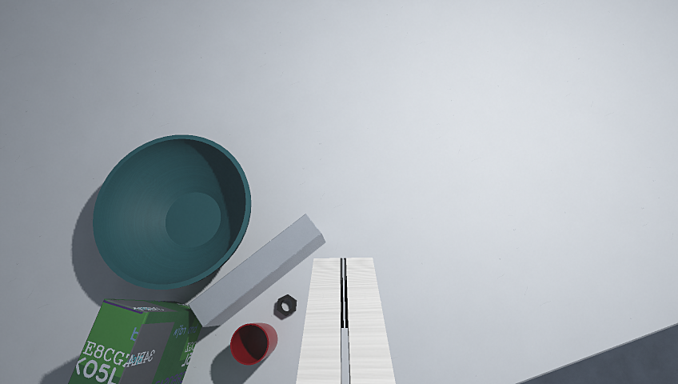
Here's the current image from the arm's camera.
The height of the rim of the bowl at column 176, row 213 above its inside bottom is 0.055 meters.
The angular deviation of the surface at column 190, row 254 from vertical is 53 degrees.
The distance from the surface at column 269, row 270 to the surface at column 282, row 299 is 0.053 meters.
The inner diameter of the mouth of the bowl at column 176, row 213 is 0.155 meters.
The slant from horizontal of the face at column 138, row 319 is 1 degree.
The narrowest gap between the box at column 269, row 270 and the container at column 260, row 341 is 0.021 meters.
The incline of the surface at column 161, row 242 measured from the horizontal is 36 degrees.
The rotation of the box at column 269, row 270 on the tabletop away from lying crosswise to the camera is 38 degrees.
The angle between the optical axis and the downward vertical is 17 degrees.
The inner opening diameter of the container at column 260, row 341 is 0.034 meters.
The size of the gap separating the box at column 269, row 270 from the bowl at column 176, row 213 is 0.010 meters.
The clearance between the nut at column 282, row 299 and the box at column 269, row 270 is 0.017 meters.
